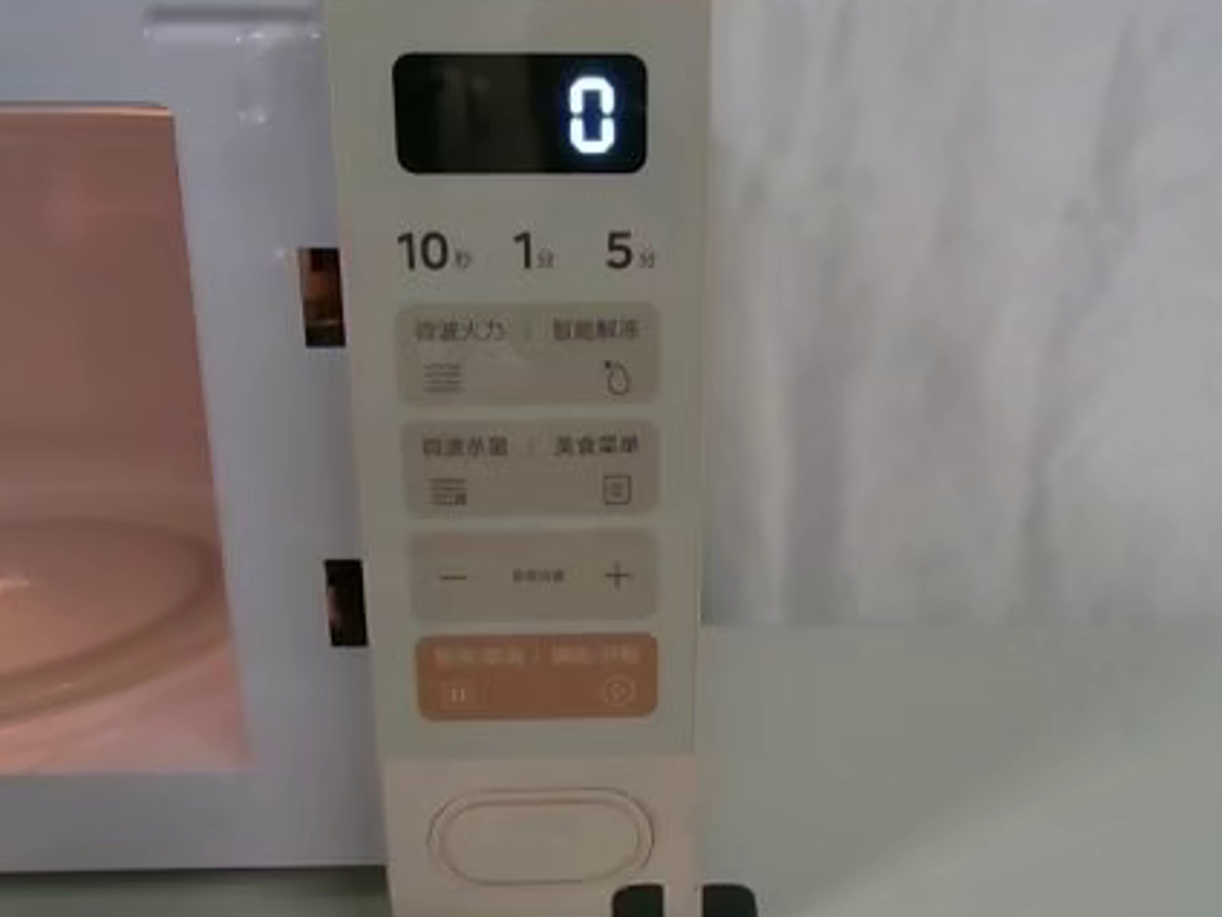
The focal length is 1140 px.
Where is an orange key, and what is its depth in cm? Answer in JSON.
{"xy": [540, 676], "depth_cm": 27.8}
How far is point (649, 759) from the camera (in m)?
0.29
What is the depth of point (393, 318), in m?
0.25
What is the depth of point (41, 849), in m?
0.29
